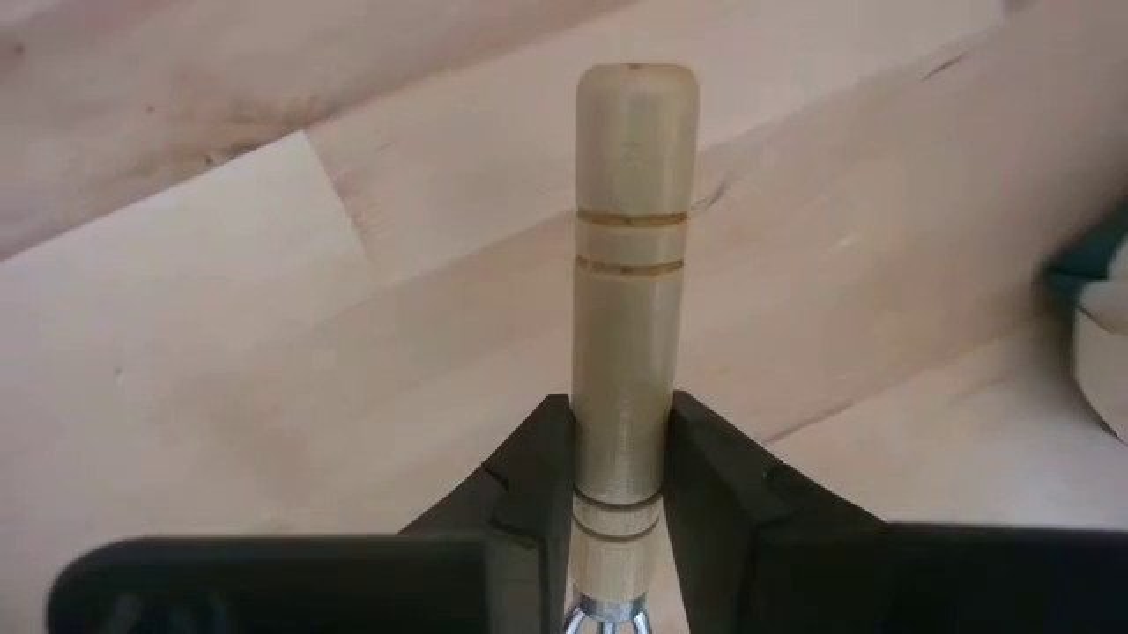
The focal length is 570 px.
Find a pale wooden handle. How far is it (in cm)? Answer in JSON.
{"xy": [637, 104], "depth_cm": 7.6}
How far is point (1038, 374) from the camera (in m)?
0.187
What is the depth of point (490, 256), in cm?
15.5
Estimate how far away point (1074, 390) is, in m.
0.189
